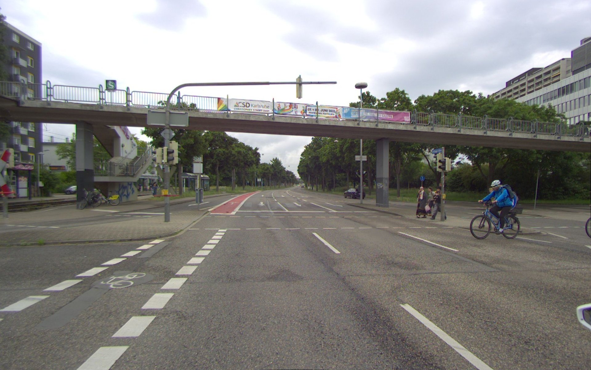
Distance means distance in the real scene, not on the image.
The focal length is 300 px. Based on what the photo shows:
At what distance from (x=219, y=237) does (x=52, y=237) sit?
425 centimetres

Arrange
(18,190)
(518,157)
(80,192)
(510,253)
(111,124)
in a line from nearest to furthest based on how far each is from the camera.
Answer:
(510,253), (80,192), (111,124), (18,190), (518,157)

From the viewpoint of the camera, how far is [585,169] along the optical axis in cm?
3795

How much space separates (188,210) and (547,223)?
16.4 m

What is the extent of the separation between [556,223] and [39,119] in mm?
28607

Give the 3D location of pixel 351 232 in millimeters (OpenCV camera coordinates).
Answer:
(1688, 1372, 9459)

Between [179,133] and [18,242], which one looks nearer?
[18,242]

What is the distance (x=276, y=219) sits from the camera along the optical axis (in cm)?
1267

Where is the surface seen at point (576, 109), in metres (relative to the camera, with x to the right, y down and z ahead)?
(62.96, -16.85, 68.52)

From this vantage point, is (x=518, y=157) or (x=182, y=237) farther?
(x=518, y=157)

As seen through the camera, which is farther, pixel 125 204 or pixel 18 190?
pixel 18 190

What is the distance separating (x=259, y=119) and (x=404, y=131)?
1051 centimetres

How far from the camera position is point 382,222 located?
40.5ft

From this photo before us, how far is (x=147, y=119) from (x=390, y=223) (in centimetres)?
1040

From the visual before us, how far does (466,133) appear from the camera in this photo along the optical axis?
22530mm

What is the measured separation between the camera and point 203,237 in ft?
26.7

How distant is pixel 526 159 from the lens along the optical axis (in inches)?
1251

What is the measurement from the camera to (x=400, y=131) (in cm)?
2192

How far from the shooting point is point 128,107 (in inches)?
693

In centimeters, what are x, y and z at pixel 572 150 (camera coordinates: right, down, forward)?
(2773, -358, 3055)

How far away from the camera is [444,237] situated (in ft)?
29.3

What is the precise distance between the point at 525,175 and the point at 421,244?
37.8 m

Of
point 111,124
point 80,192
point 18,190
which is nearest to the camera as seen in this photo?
point 80,192
